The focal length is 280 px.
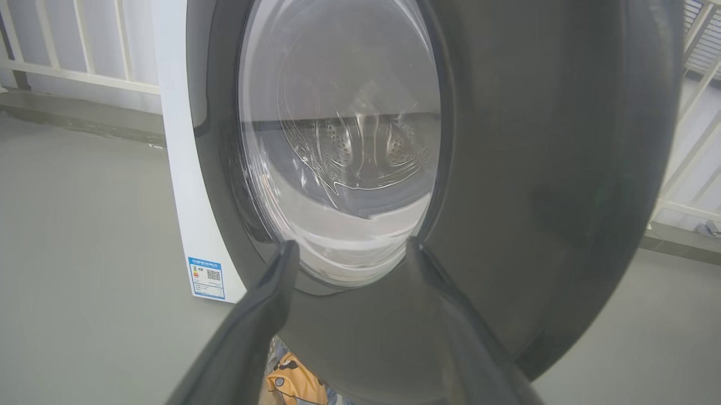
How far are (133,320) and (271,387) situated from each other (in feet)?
1.187

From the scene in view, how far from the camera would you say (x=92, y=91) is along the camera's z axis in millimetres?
1349

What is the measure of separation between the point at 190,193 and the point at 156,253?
37.2 centimetres

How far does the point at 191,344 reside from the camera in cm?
53.5

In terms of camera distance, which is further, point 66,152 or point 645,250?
point 645,250

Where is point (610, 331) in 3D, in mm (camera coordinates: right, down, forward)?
(752, 350, 811)

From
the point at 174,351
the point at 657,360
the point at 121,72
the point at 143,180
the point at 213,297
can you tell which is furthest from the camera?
the point at 121,72

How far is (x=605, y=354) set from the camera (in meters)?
0.731

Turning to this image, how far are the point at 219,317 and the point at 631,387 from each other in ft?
3.288

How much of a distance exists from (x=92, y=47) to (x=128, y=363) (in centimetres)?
147.3

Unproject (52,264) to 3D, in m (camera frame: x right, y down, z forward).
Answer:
(-0.736, 0.113, 0.621)

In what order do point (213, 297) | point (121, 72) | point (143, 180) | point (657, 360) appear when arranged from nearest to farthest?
1. point (213, 297)
2. point (657, 360)
3. point (143, 180)
4. point (121, 72)

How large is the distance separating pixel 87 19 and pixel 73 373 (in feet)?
4.863

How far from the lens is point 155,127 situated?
1.282 metres

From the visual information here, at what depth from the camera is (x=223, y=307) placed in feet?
2.031

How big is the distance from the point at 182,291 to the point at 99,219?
0.410 metres

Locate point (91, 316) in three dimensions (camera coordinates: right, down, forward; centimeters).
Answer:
(-55.3, 20.5, 54.0)

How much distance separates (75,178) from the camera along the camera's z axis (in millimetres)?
920

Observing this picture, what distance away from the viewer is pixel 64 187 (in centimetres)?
86.6

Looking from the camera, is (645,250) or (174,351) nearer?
(174,351)

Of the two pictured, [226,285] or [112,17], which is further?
[112,17]

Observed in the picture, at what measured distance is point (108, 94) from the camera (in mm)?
1363

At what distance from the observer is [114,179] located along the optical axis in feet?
3.171
